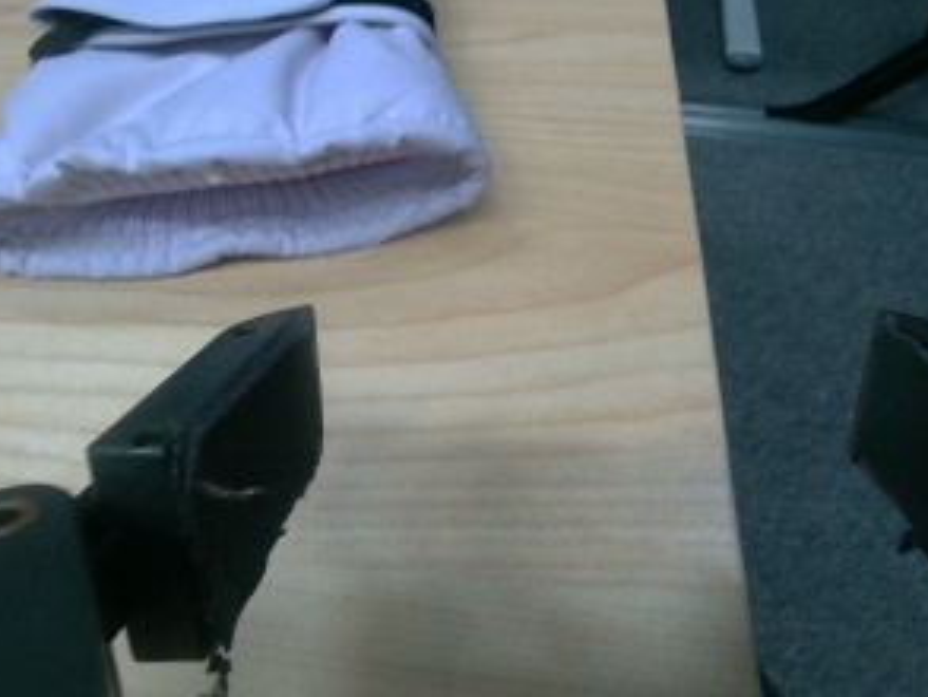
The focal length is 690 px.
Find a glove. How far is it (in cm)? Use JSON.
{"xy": [235, 121], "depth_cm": 14.6}
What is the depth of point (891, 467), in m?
0.085
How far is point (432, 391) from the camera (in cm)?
13.9
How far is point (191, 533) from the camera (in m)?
0.064
